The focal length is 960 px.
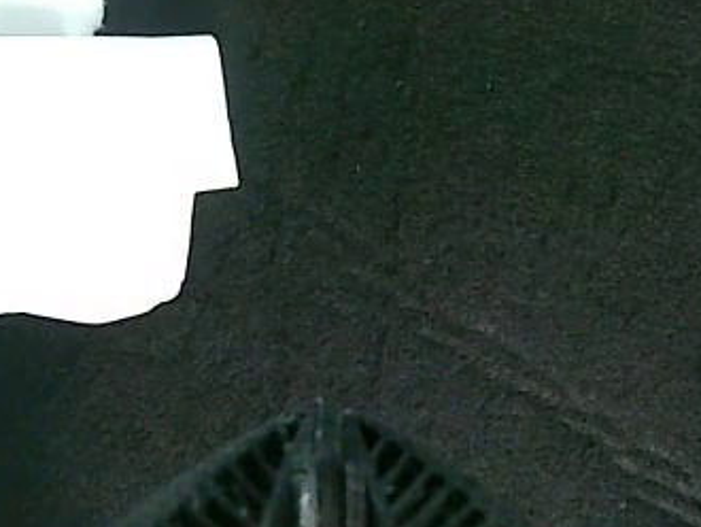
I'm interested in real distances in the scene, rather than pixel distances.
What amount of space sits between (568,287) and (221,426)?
4.20 inches

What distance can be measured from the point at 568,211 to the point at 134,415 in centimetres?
13.5

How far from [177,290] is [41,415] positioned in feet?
0.168

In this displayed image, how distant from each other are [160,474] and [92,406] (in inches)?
1.06

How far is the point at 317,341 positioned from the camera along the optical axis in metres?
0.271

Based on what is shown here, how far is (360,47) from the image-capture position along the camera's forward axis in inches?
10.44

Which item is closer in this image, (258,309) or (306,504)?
(306,504)

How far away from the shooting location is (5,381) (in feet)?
0.876

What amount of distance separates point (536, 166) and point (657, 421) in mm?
85

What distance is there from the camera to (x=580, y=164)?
0.891 ft

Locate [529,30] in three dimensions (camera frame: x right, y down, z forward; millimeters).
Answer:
(50, -65, 268)

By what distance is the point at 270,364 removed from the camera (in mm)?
271

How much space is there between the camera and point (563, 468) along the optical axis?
0.915 feet

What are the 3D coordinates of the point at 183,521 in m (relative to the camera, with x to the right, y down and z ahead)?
(-0.019, 0.029, 0.107)

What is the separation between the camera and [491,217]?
0.271 meters

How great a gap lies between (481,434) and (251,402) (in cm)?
6.7

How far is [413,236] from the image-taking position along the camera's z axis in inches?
10.64

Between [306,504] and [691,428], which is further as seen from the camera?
[691,428]

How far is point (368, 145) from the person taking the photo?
0.877 ft

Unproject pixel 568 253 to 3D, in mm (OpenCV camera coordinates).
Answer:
(63, -3, 273)
